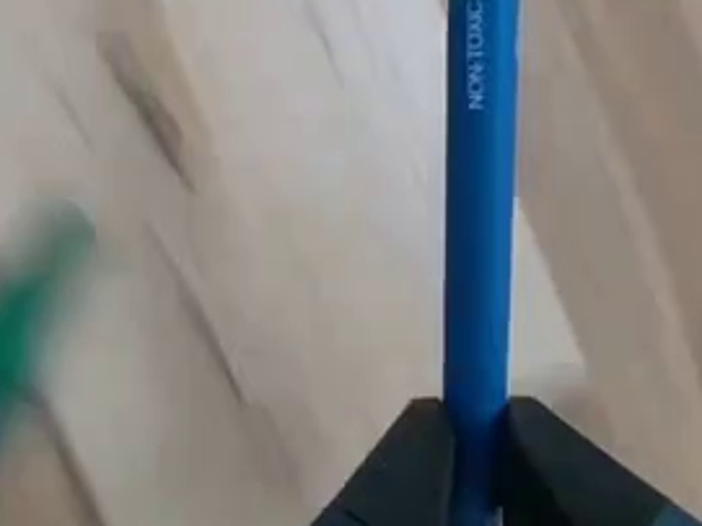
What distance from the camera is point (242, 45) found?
143mm

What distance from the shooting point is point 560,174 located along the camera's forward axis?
0.131 metres

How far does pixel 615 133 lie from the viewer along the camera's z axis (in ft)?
0.425

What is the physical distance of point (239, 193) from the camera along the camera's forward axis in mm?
143

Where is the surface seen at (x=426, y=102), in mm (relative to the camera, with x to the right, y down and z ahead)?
(12, -26, 136)

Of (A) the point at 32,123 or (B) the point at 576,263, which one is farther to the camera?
(A) the point at 32,123

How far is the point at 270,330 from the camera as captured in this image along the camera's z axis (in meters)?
0.142

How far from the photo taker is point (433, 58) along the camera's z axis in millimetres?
136

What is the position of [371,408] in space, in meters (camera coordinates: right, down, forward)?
(0.004, 0.024, 0.138)

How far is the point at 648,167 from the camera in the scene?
128mm

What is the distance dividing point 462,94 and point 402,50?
5.0cm

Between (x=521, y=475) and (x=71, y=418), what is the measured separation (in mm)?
94

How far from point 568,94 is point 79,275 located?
0.290ft

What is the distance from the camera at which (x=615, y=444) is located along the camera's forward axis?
0.424 feet

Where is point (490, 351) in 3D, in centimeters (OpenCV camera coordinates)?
(1.6, 1.0, 9.5)

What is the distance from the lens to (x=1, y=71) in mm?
153

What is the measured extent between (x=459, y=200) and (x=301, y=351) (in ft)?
0.186

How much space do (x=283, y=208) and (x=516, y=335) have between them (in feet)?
0.143

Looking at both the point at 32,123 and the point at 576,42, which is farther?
the point at 32,123

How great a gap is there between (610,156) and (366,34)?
0.044m
